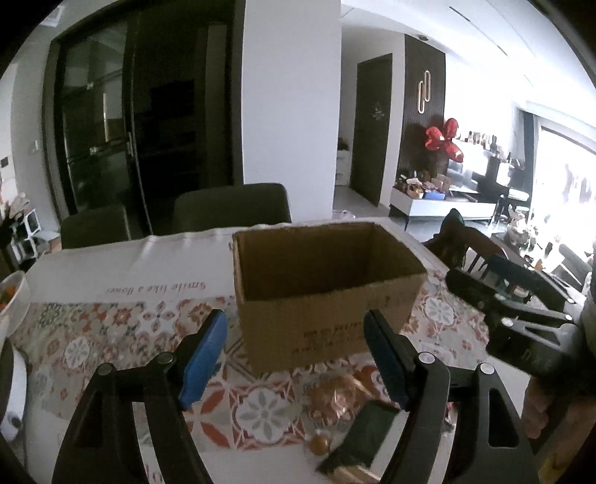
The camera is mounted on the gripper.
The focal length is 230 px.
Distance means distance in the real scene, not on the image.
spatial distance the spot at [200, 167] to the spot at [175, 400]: 62.7 in
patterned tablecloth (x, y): [111, 334]
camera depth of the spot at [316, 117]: 47.9 in
